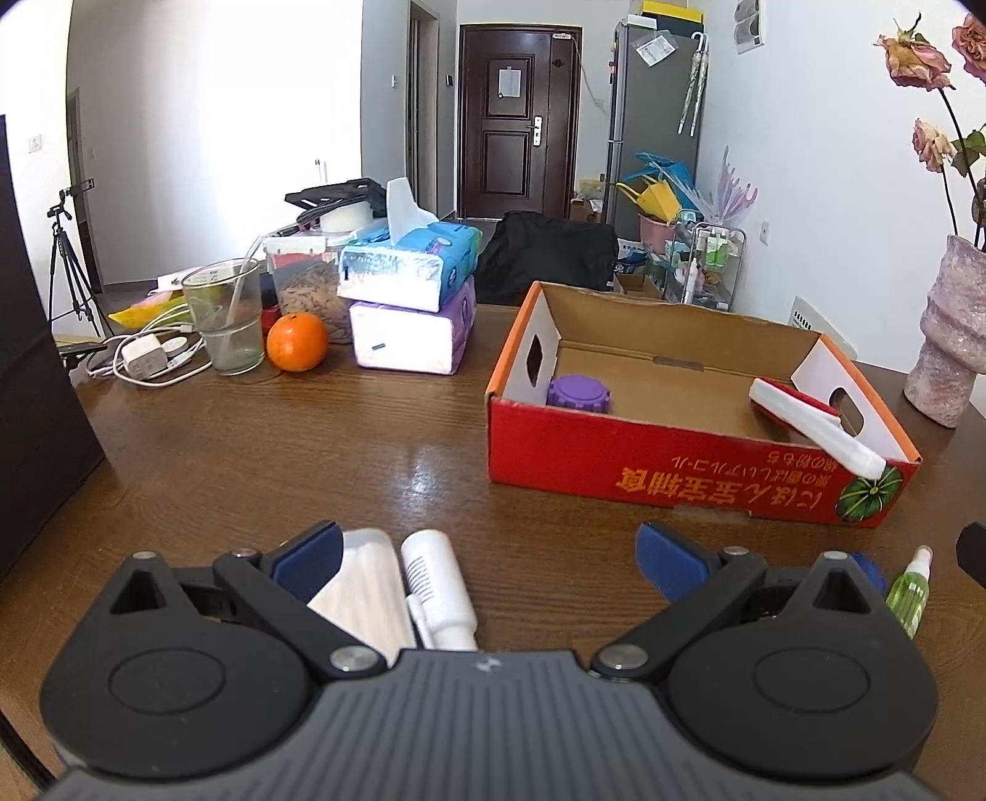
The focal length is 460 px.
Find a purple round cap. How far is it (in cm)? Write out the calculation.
Location: (580, 392)
Edge pixels: (548, 388), (610, 397)
Apparent size = sqrt((610 - 548)^2 + (397 - 388)^2) = 63 px
Physical size: about 5.2 cm
Distance from the camera = focal length * physical size / apparent size = 460 * 5.2 / 63 = 38.0 cm
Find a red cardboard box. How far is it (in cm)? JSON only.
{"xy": [666, 463], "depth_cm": 26.6}
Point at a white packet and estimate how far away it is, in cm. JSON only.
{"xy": [367, 586], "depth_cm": 19.9}
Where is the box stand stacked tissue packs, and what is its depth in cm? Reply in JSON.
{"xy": [410, 302], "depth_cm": 39.1}
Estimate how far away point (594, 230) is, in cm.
151.4
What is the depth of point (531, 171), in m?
4.02
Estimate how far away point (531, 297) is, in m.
0.41
